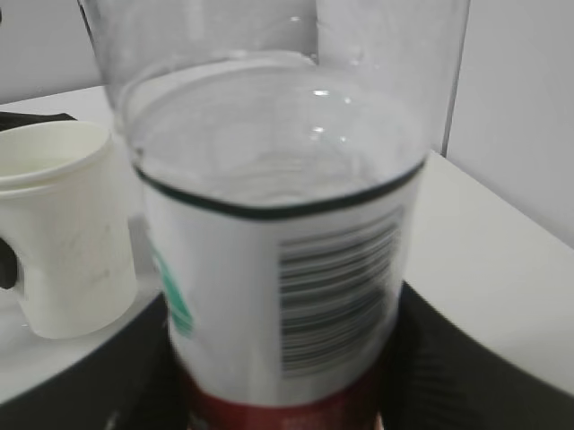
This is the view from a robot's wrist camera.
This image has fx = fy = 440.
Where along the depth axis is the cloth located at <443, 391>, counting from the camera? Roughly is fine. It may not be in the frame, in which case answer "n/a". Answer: n/a
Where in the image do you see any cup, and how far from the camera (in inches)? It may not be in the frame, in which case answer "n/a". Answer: <67, 233>, 9 in
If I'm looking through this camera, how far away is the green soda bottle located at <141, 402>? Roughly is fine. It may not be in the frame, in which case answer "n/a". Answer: n/a
